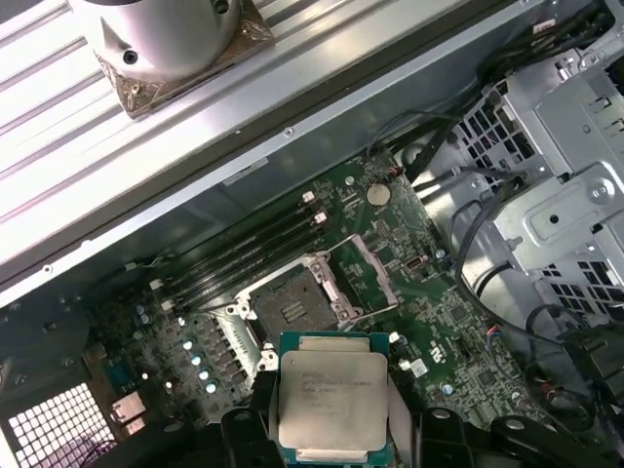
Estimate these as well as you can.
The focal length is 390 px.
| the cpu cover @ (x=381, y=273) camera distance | 33 cm. |
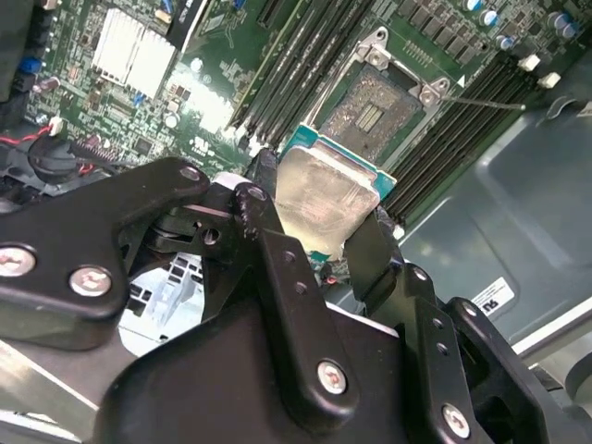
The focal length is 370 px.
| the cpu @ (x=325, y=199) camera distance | 15 cm. |
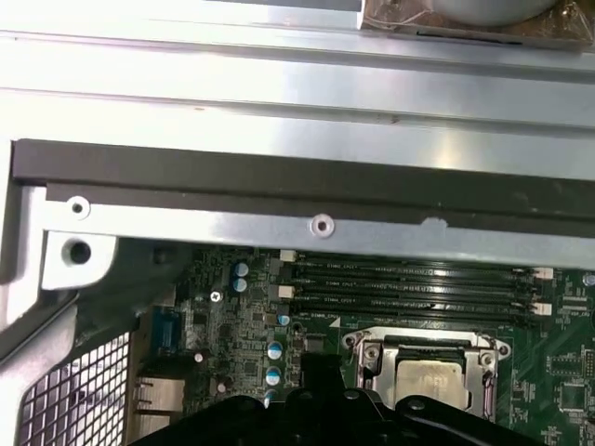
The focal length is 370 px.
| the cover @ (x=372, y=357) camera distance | 22 cm. |
